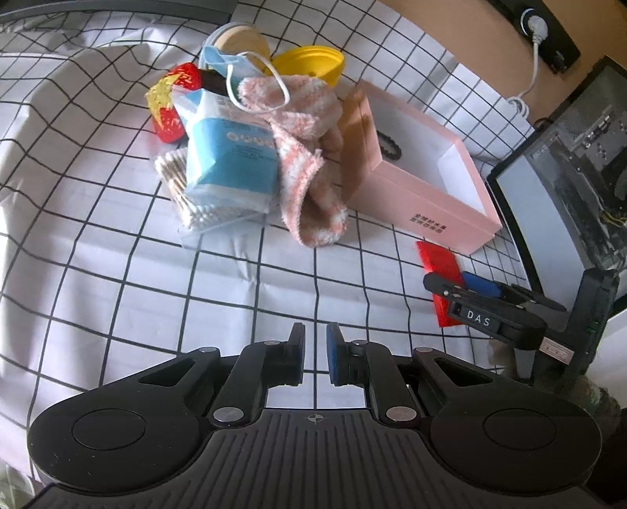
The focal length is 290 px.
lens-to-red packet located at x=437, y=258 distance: 13 in
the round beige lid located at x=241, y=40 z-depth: 10 in
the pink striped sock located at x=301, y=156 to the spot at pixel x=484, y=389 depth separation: 6 in
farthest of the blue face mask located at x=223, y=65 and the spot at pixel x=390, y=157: The spot at pixel x=390, y=157
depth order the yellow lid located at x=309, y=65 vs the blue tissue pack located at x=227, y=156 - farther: The yellow lid
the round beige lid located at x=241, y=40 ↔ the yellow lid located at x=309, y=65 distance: 4 in
